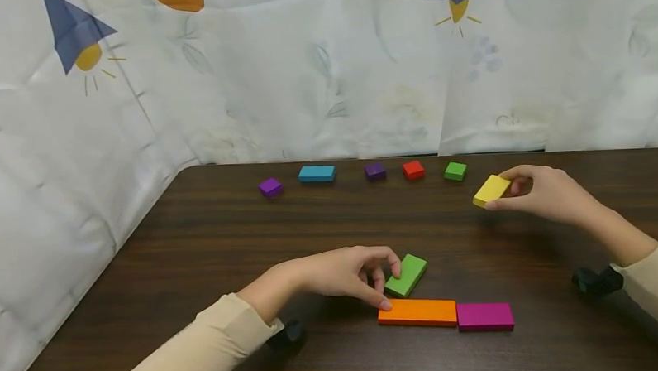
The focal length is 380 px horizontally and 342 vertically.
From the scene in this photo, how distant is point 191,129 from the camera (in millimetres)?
728

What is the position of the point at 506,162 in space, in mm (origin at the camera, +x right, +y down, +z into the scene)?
(312, -45, 640)

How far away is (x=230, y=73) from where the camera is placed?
621 mm

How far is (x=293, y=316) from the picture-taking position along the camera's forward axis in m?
0.47

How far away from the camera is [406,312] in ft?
1.45

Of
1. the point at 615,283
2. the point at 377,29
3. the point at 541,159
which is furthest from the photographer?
the point at 541,159

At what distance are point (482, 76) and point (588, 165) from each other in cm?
24.3

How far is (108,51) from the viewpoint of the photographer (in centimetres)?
59.3

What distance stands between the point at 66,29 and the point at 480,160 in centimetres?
64.2

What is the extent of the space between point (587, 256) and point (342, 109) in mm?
439

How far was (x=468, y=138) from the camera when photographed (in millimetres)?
664

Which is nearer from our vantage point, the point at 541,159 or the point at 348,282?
the point at 348,282

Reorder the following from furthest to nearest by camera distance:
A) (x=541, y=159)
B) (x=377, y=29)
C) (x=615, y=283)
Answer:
(x=541, y=159) → (x=377, y=29) → (x=615, y=283)

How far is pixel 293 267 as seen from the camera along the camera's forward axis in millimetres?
417

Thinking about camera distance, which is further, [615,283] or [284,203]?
[284,203]

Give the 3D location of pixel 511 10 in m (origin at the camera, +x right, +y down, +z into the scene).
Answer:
(0.255, -0.272, 0.500)

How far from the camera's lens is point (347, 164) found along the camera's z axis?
71.4 cm

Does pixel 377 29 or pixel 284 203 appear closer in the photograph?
pixel 377 29

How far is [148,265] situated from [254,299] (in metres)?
0.28

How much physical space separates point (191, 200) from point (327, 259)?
1.217 feet

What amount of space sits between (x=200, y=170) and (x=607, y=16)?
2.406 ft

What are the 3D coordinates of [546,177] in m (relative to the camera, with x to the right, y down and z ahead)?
(0.269, -0.010, 0.445)

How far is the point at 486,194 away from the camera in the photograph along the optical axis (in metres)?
0.50
